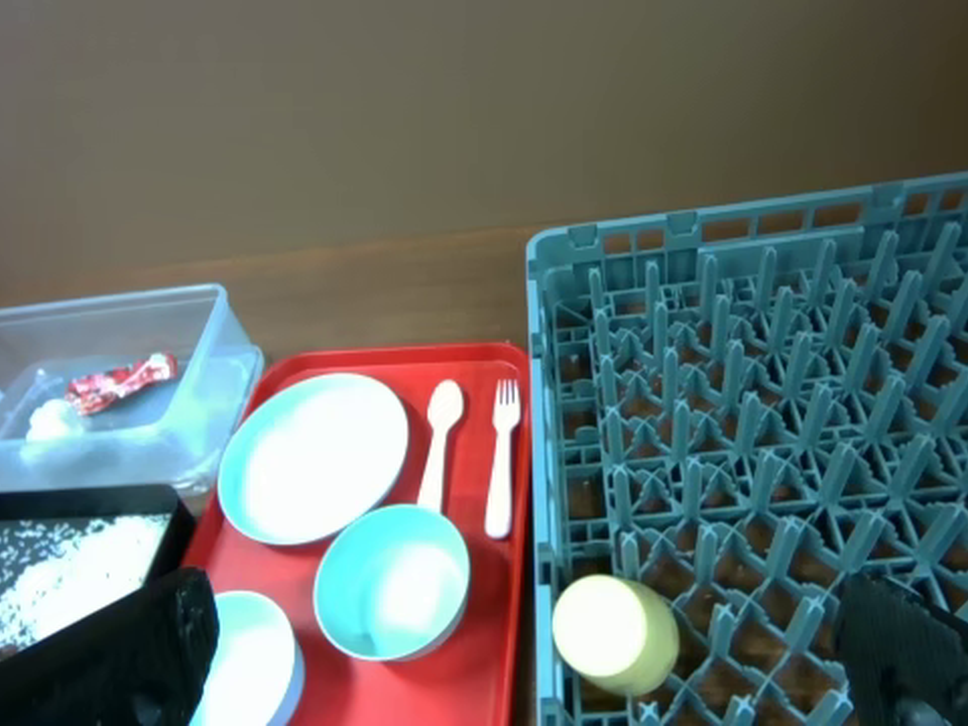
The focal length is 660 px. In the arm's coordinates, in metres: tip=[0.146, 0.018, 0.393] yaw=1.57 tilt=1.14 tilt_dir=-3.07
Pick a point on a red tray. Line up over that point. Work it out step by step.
Red tray: pixel (448, 688)
Spot straight below the gripper: below the image
Offset right in the image: about -0.117 m
Offset up in the image: about 0.089 m
Image right, in the arm's axes = (cos(yaw), sin(yaw)) = (cos(1.57), sin(1.57)) = (0.001, 1.000)
Image up, in the arm's axes = (-sin(yaw), cos(yaw)) = (-1.000, 0.001)
Move = offset right * image right + offset up * image up = -0.117 * (0.001, 1.000) + 0.089 * (-1.000, 0.001) = (-0.089, -0.117) m
Goal = tip + move = (0.146, 0.018) + (-0.089, -0.117) = (0.057, -0.099) m
Length of the move = sqrt((-0.089)^2 + (-0.117)^2) = 0.147 m
Lined up to begin with (within 0.02 m)? 0.147 >= 0.02, so no
